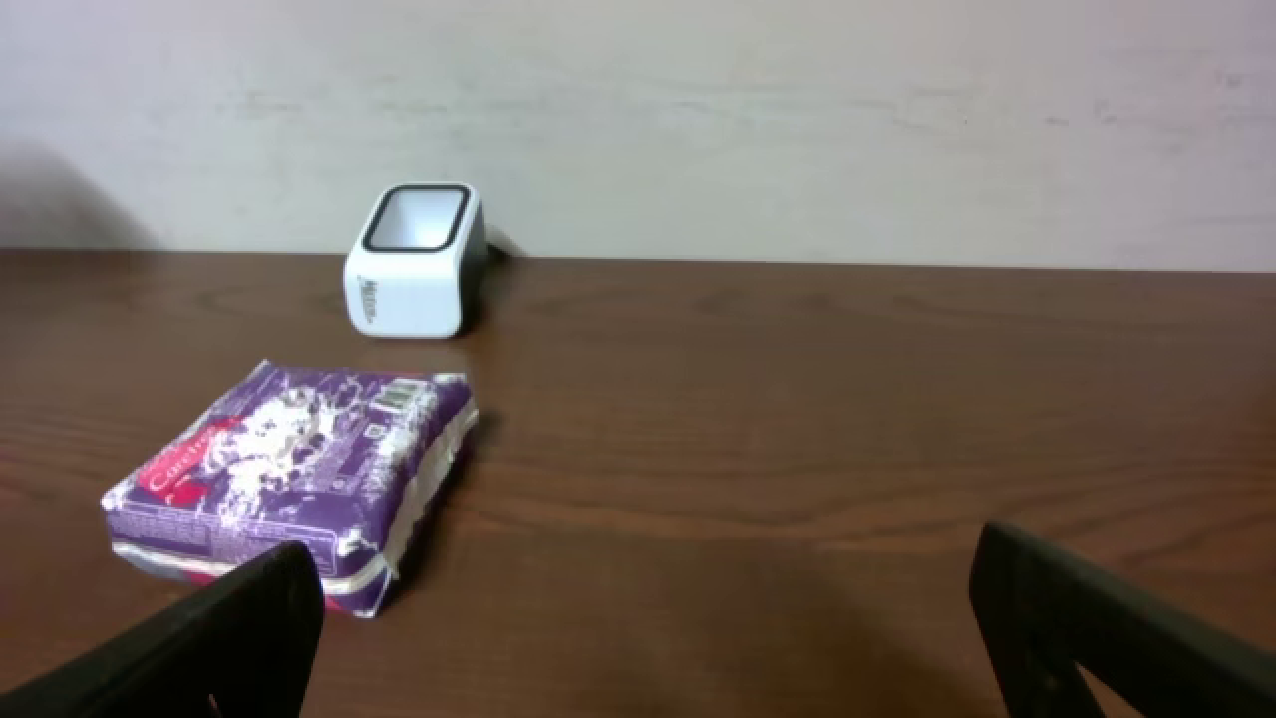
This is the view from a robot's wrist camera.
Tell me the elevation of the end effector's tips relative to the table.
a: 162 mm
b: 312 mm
a
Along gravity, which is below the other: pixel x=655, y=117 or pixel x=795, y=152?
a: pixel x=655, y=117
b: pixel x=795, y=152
b
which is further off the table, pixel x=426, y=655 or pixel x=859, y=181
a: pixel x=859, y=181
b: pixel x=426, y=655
a
